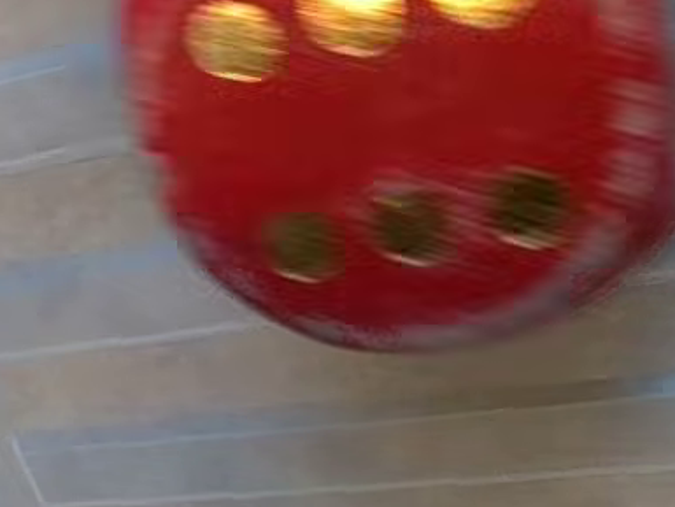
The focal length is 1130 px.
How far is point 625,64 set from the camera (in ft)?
0.315

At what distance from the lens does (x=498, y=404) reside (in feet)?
0.558

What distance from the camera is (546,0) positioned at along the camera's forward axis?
0.094m

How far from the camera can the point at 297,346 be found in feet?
0.566

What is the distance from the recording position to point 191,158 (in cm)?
10.8

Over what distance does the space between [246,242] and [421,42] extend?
27 mm

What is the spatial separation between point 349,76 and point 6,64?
0.258 ft

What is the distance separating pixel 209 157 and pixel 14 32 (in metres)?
0.065

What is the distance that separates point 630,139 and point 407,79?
0.019m

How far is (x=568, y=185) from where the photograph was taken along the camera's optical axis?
10.1cm

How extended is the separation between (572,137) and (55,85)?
8.8cm

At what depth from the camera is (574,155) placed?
0.099m

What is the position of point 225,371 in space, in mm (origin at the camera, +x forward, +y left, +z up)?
(178, 18, -19)

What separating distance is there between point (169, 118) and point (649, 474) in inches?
3.84

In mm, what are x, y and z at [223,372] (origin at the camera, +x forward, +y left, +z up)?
(178, 18, -19)

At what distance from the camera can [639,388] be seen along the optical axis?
16.3cm

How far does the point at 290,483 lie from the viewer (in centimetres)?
18.5

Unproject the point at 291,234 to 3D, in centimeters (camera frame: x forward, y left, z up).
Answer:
(11.0, 0.5, 0.2)
